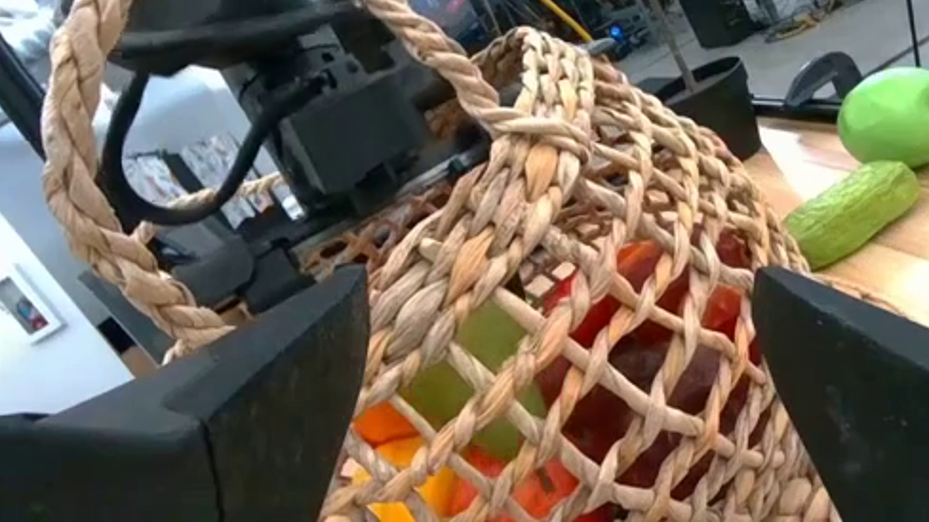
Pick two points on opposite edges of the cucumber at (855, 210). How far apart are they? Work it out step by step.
Real size ~ 4.3 cm
Endpoints: (838, 183), (871, 234)
Size in pixels = sqrt((871 - 838)**2 + (234 - 183)**2) = 61 px
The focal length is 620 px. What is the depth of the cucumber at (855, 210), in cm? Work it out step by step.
Distance from the camera = focal length * real size / size in pixels = 620 * 4.3 / 61 = 43.7 cm
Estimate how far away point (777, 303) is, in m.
0.100
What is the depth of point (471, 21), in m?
1.156
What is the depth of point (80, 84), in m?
0.134
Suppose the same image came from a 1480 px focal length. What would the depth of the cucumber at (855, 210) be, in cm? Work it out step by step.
Distance from the camera = focal length * real size / size in pixels = 1480 * 4.3 / 61 = 104.3 cm
